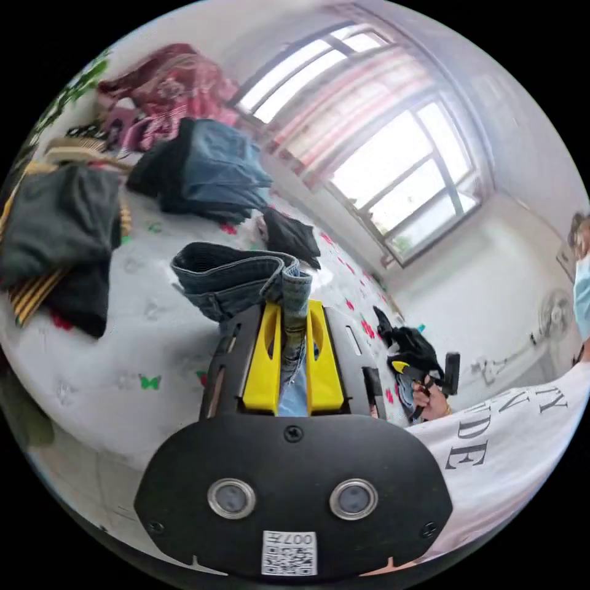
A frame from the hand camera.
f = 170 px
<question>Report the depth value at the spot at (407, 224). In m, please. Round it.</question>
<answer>2.02 meters</answer>
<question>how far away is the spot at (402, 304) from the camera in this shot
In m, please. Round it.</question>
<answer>2.08 meters</answer>
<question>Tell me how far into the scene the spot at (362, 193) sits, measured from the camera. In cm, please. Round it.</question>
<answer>181 centimeters</answer>
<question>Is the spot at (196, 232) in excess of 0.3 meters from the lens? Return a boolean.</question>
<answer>true</answer>
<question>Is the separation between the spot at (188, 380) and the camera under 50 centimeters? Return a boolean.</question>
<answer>true</answer>
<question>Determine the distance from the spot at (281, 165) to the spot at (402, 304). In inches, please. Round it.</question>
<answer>86 inches</answer>
